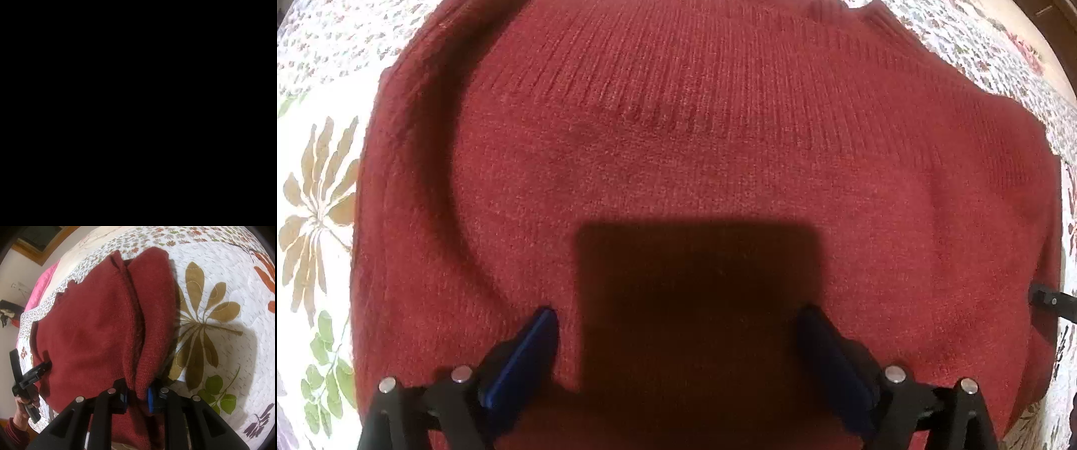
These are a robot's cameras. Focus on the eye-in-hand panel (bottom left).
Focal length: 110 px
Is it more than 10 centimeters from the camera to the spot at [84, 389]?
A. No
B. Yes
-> B. Yes
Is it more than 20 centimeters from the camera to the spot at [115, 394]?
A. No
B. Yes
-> A. No
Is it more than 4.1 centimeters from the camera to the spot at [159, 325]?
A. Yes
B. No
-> A. Yes
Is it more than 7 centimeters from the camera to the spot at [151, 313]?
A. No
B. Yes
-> B. Yes
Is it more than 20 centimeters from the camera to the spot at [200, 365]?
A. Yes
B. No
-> B. No
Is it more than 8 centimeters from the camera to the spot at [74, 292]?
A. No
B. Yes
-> B. Yes
